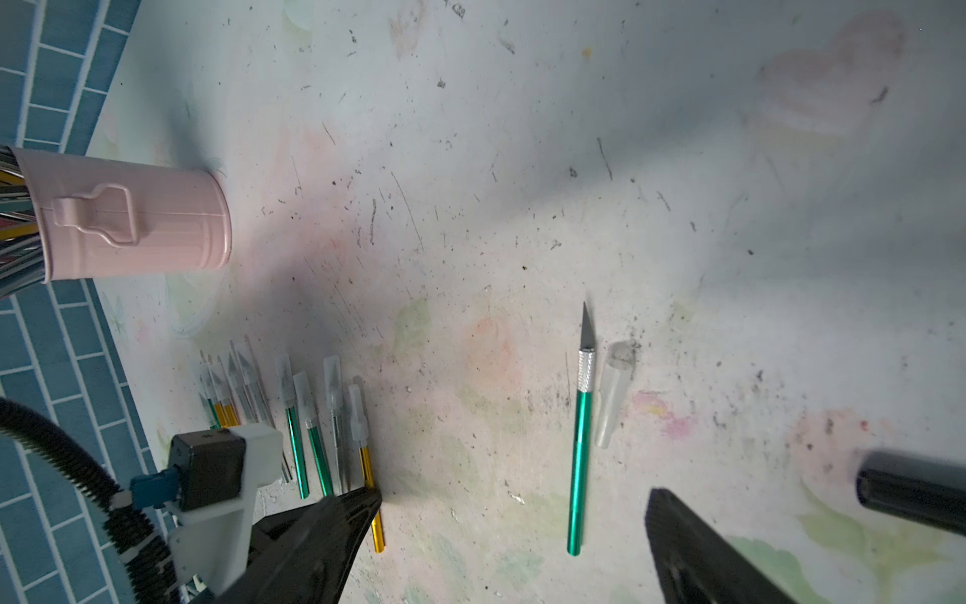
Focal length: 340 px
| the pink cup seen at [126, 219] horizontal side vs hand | Left |
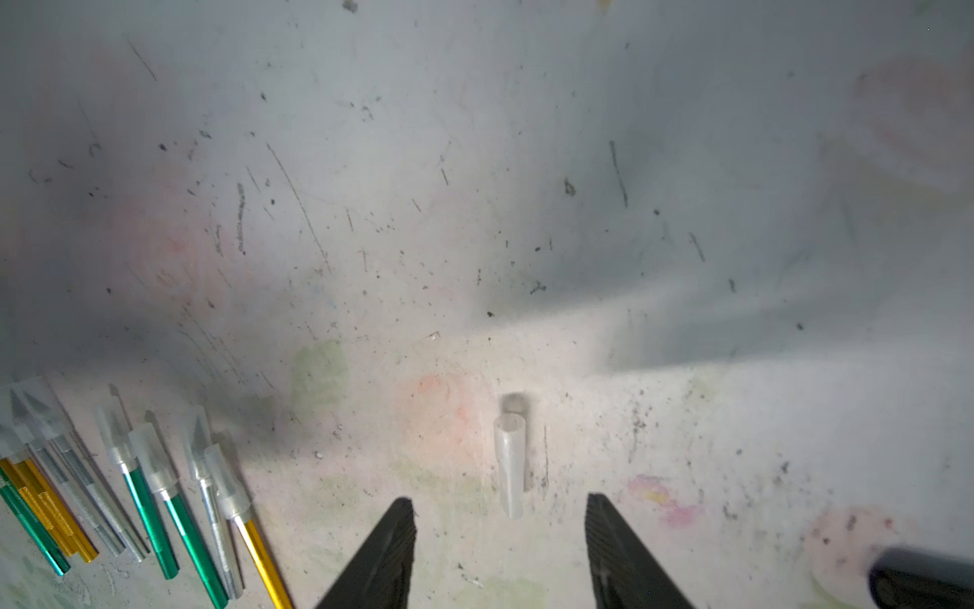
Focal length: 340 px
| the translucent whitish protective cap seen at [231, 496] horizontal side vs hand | Left |
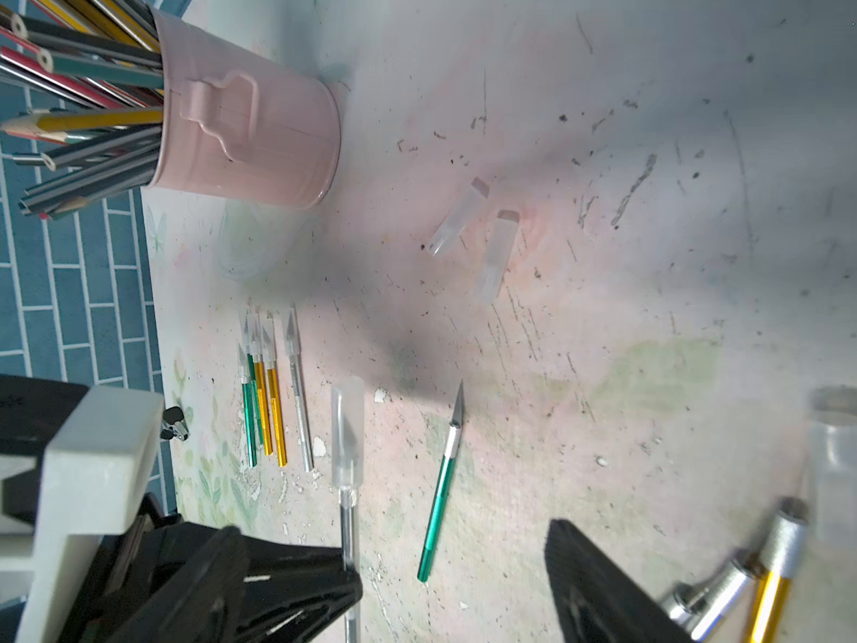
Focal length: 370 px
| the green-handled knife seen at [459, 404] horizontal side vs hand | Right |
